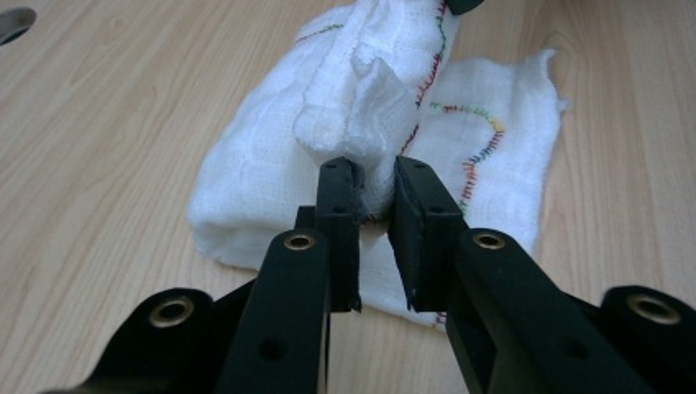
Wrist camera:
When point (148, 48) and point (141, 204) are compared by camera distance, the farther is point (148, 48).
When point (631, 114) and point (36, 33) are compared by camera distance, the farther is point (36, 33).
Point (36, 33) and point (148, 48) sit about 4.0 in from each other.
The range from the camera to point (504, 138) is 6.9 in.
